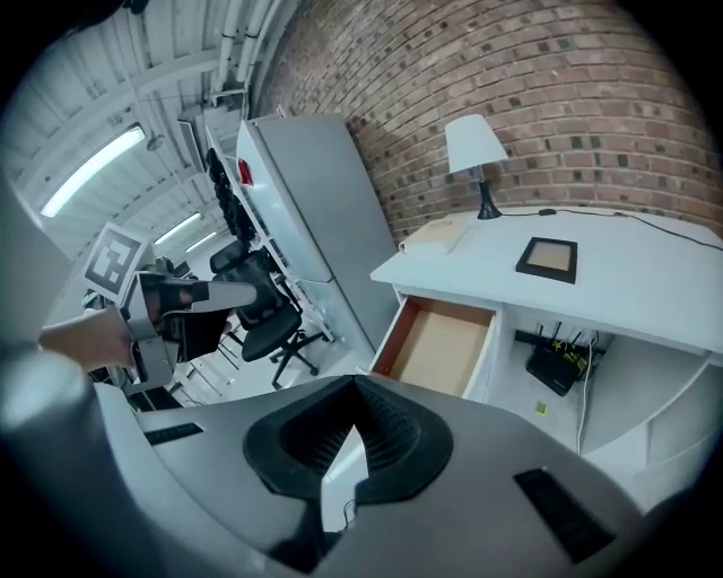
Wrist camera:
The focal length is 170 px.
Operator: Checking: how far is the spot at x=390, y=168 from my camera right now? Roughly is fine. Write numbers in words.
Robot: Eight hundred fifty millimetres
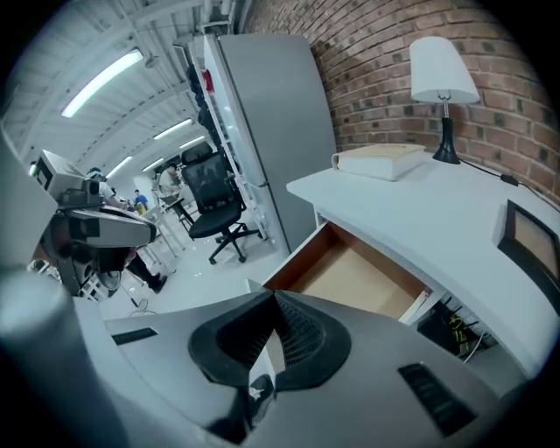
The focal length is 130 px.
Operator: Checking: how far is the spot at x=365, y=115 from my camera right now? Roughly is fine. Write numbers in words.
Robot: Four hundred ninety-nine millimetres
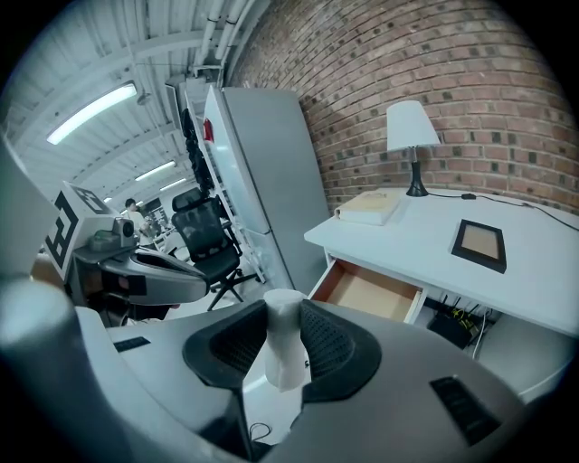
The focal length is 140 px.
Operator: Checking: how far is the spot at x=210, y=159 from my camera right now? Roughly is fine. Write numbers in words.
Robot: Nine hundred thirty-eight millimetres
